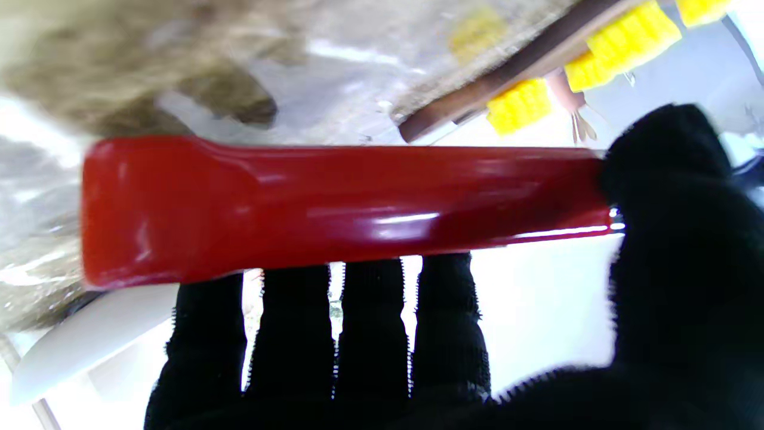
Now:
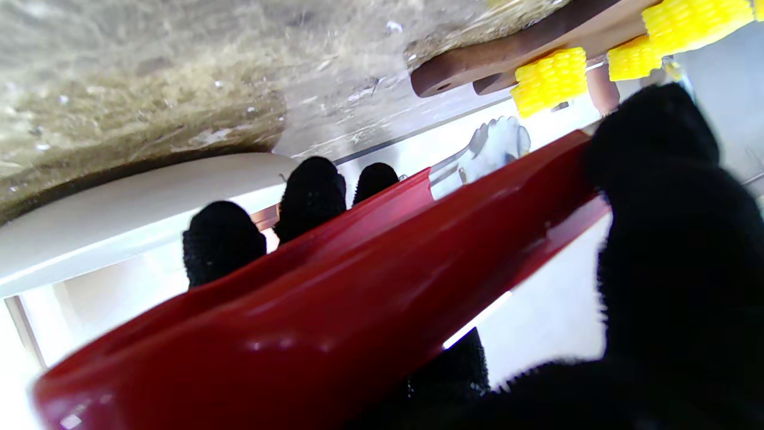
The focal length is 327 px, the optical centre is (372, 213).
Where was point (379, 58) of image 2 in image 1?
[372, 124]
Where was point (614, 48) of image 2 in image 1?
[568, 64]
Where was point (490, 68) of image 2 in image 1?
[466, 109]
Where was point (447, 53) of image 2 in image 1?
[427, 106]
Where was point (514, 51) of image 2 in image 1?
[483, 92]
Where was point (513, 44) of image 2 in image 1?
[481, 87]
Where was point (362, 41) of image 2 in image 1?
[358, 118]
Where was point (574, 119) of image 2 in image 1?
[547, 124]
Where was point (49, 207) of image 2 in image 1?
[97, 303]
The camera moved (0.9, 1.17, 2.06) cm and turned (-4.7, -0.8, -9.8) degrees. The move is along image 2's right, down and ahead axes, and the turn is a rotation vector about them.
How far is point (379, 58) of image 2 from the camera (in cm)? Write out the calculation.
In image 1: (372, 124)
Lens distortion: small
Without the rotation = (372, 124) rotated by (4.7, 0.8, 9.8) degrees = (394, 96)
Shift in y = 96 − 58 = 38 px
Pixels from centre = 96 − 213 = -117 px
Depth = (focal length × move down − pixels from centre × move ahead) / shift = (327 × 1.17 − (-117) × 2.06) / 38 = (382.59 − (-241.02)) / 38 = 623.61 / 38 = 16.4 cm
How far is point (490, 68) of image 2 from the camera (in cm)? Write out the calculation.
In image 1: (466, 109)
Lens distortion: small
Without the rotation = (466, 109) rotated by (4.7, 0.8, 9.8) degrees = (493, 97)
Shift in y = 97 − 68 = 29 px
Pixels from centre = 97 − 213 = -116 px
Depth = (focal length × move down − pixels from centre × move ahead) / shift = (327 × 1.17 − (-116) × 2.06) / 29 = (382.59 − (-238.96)) / 29 = 621.55 / 29 = 21.4 cm
